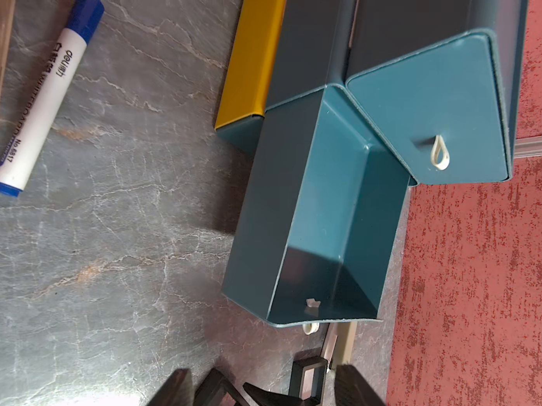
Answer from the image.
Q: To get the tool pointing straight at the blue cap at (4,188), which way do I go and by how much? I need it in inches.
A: Left 6 inches, up 1 inch.
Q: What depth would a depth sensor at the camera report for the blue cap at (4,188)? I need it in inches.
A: About 6 inches.
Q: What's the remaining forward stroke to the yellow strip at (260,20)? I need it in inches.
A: About 10 inches.
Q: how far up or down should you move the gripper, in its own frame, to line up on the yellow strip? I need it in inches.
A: Up 6 inches.
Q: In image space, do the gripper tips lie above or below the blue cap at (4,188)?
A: In the photo, the gripper tips are below the blue cap at (4,188).
